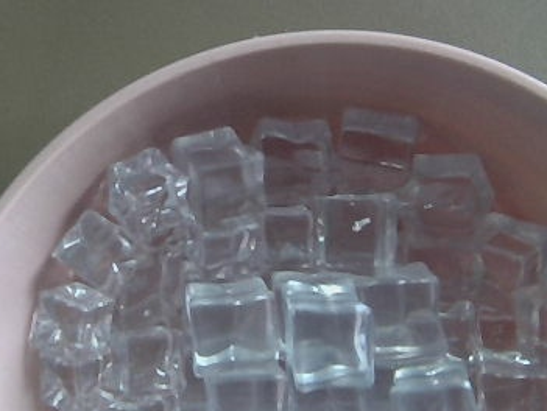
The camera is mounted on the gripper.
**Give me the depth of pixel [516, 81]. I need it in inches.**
about 7.1 inches

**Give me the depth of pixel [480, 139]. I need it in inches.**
about 8.5 inches

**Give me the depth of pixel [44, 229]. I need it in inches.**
about 7.9 inches

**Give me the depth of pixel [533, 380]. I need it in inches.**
about 9.0 inches

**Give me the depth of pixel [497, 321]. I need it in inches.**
about 9.0 inches

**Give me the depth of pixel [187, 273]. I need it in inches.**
about 8.6 inches

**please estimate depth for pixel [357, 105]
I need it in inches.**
about 8.6 inches

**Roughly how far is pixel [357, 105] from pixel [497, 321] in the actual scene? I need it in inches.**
about 3.1 inches

